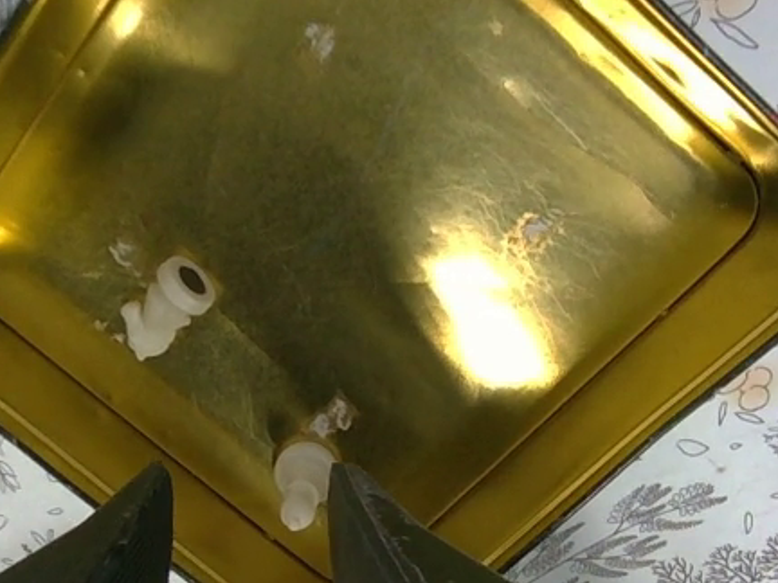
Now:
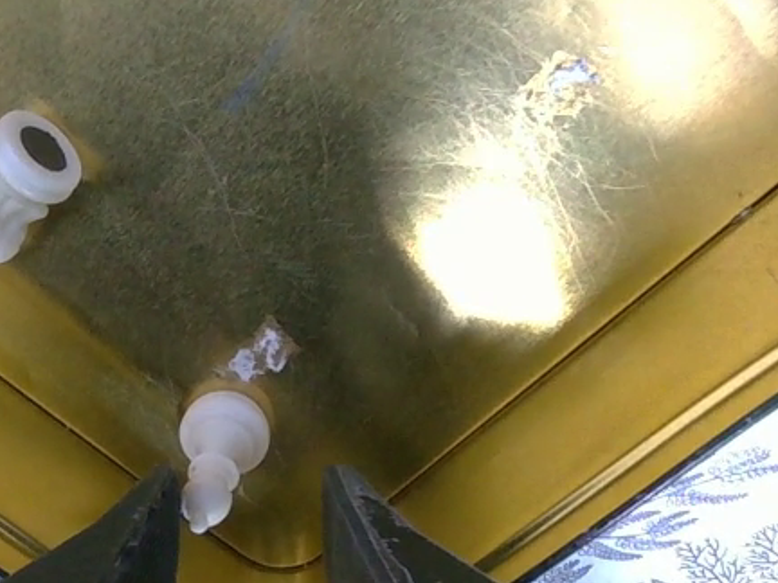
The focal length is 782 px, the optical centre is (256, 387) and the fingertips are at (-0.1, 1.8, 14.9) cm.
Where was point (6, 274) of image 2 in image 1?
[156, 364]
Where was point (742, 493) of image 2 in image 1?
[698, 521]
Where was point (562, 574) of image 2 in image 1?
out of view
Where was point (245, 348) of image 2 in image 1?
[322, 413]
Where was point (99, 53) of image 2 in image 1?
[228, 219]
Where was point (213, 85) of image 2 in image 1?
[302, 237]
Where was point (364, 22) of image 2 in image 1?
[399, 198]
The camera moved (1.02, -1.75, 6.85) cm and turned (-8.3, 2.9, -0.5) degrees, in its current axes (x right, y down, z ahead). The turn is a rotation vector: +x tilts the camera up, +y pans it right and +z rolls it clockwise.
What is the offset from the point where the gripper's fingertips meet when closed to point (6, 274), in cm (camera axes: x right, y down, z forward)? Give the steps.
Same point in image 1: (156, 364)
Lens distortion: small
With the camera's turn undone = (156, 364) rotated by (8.3, -2.9, 0.5) degrees = (114, 248)
Shift in x = 114 - 6 = 108 px
Pixels from centre = 114 - 256 = -142 px
Depth = (focal length × move right - pixels from centre × move ahead) / shift = (782 × 1.02 - (-142) × 6.85) / 108 = (797.64 - (-972.7)) / 108 = 1770.34 / 108 = 16.4 cm
Right of the camera = (x - centre x) × depth / focal length = (6 - 256) × 16.4 / 782 = -5.2 cm
Down from the camera = (y - centre y) × depth / focal length = (274 - 387) × 16.4 / 782 = -2.4 cm
From the fingertips = (right, down, depth) - fingertips = (-5.2, -2.4, 16.4) - (-0.1, 1.8, 14.9) = (-5.1, -4.2, 1.5) cm
Is that point where the fingertips would close? no
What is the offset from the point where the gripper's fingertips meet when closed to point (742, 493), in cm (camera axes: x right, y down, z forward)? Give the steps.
Same point in image 1: (698, 521)
Lens distortion: small
With the camera's turn undone = (698, 521) rotated by (8.3, -2.9, 0.5) degrees = (641, 408)
Shift in x = 641 - 742 = -101 px
Pixels from centre = 641 - 256 = 385 px
Depth = (focal length × move right - pixels from centre × move ahead) / shift = (782 × 1.02 - 385 × 6.85) / (-101) = (797.64 - 2637.25) / (-101) = -1839.61 / (-101) = 18.2 cm
Right of the camera ≈ 11.5 cm
Down from the camera ≈ 2.5 cm
From the fingertips = (right, down, depth) - fingertips = (11.5, 2.5, 18.2) - (-0.1, 1.8, 14.9) = (11.6, 0.7, 3.3) cm
Is that point where the fingertips would close? no
